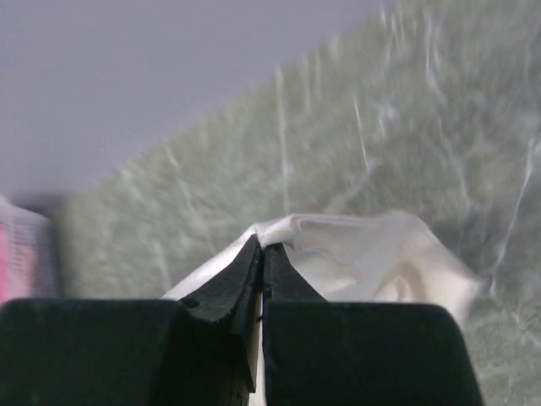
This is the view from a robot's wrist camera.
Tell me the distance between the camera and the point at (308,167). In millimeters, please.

469

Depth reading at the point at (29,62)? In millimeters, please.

385

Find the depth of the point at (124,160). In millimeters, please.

639

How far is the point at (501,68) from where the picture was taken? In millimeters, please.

375

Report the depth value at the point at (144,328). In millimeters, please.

32

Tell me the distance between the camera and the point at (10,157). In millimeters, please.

546

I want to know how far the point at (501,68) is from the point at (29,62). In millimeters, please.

547

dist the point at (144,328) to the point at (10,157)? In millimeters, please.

677

